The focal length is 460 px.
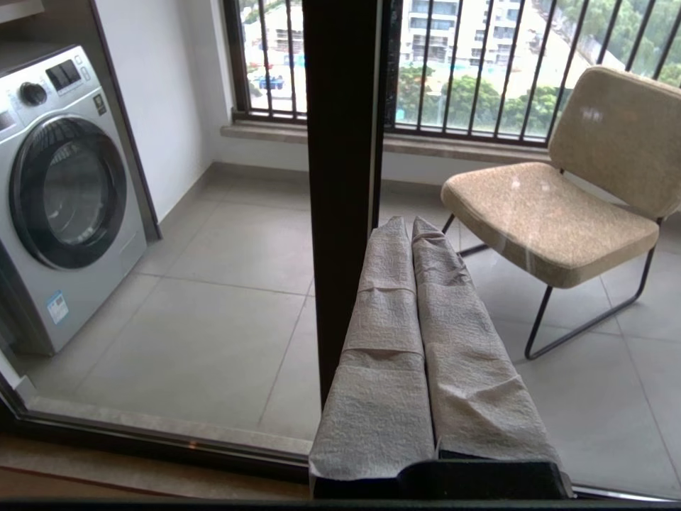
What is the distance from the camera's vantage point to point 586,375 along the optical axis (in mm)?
1432

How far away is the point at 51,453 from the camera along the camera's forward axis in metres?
1.252

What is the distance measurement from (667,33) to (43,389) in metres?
2.568

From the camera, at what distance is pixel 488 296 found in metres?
1.685

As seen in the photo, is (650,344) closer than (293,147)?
Yes

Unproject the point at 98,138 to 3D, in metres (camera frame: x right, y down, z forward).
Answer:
(-0.762, -0.371, 1.532)

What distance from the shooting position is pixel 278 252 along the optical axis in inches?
74.88

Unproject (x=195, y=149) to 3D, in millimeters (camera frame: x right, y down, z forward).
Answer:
(-659, -483, 2191)

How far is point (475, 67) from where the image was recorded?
1.996m

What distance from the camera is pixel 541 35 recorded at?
6.119ft

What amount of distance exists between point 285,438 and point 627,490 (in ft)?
2.972

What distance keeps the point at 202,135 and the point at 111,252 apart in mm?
820

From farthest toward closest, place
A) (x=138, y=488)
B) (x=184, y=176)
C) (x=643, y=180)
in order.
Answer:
(x=184, y=176)
(x=643, y=180)
(x=138, y=488)

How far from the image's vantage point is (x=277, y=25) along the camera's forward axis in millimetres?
2058

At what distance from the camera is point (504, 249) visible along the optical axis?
1.410m

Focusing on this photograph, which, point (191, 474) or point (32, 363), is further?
point (32, 363)

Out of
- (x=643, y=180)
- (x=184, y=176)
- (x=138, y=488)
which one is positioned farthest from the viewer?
(x=184, y=176)

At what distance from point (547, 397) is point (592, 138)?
0.924 metres

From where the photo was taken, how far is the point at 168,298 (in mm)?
1742

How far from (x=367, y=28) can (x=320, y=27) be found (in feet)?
0.179

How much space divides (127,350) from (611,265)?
1.541m

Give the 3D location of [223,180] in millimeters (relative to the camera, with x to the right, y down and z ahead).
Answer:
(-549, -352, 2265)

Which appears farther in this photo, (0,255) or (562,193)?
(562,193)
